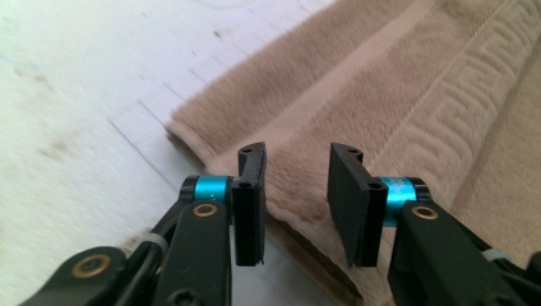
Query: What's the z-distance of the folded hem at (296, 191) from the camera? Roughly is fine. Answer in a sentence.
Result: The range from the camera to the folded hem at (296, 191) is 13 cm.
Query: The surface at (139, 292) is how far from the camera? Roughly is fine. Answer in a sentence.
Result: From the lens, the surface at (139, 292) is about 6 cm away.
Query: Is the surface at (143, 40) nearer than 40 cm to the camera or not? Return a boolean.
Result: True
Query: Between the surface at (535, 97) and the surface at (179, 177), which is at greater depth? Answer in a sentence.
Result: Comparing how far the surface at (535, 97) and the surface at (179, 177) are from the camera, the farther is the surface at (535, 97).
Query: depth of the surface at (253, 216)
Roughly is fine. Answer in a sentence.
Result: From the lens, the surface at (253, 216) is about 8 cm away.
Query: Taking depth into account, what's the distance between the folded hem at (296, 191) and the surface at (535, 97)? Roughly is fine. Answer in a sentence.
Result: A straight line from the folded hem at (296, 191) to the surface at (535, 97) would be 22 cm long.
